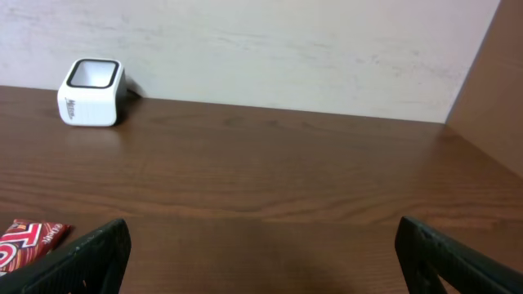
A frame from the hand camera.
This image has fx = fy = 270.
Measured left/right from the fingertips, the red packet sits 8.3 in left.
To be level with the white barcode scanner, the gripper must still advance 13.8 in.
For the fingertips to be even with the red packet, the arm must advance 4.3 in.
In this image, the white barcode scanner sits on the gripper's left.
